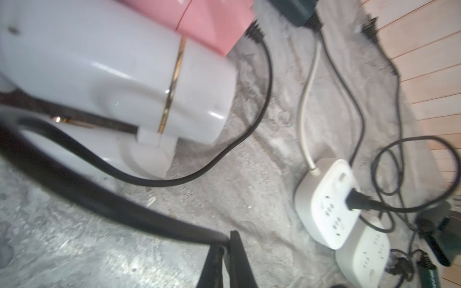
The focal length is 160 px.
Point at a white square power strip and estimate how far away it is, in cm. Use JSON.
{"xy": [329, 220], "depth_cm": 20.6}
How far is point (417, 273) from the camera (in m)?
0.401
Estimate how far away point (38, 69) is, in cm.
7.6
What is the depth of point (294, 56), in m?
0.222
